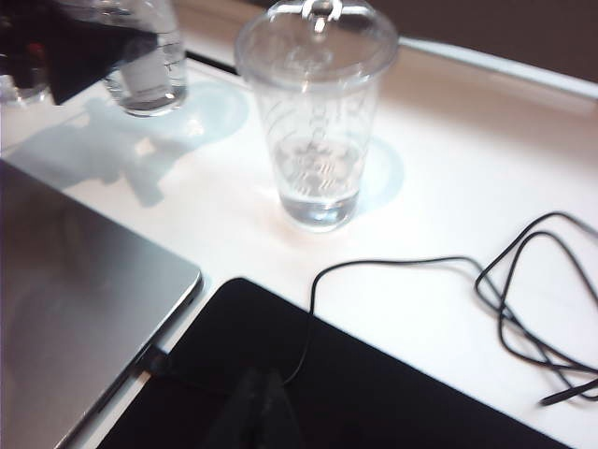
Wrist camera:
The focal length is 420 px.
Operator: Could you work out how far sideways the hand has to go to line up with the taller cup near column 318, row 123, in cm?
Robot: 1.3 cm to the right
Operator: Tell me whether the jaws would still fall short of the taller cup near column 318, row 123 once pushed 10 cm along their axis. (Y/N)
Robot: Y
